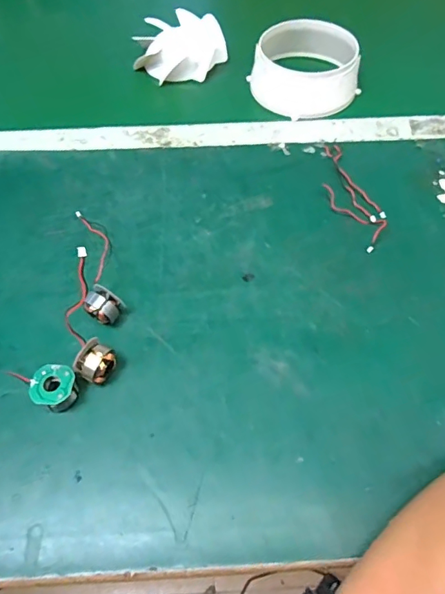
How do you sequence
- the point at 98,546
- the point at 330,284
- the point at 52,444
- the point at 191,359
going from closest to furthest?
the point at 98,546 → the point at 52,444 → the point at 191,359 → the point at 330,284

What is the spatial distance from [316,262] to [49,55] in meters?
0.832

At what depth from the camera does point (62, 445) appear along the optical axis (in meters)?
0.327

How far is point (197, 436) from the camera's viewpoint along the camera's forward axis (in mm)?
330

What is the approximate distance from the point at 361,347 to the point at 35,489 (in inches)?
10.27

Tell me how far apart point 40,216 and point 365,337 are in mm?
321

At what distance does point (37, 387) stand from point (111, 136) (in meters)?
0.305

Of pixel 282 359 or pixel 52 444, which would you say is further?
pixel 282 359

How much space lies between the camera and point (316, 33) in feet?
1.729

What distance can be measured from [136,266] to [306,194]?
0.183m

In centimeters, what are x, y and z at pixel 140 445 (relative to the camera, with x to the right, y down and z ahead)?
(-5.8, 10.5, 32.7)

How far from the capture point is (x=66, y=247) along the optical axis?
42.4 centimetres

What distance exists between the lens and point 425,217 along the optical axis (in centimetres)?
44.3

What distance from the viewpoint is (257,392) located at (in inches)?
13.67

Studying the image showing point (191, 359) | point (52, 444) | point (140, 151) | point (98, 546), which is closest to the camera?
point (98, 546)

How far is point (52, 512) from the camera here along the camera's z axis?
0.303m

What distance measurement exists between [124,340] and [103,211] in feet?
0.469

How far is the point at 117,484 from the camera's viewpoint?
1.029 ft

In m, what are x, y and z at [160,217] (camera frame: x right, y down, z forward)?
(-0.060, -0.076, 0.440)

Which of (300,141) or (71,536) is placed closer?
(71,536)

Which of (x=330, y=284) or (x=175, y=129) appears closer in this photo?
(x=330, y=284)

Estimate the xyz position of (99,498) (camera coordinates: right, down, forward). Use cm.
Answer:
(-8.3, 13.6, 30.9)

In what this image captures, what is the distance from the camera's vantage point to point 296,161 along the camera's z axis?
0.485 m
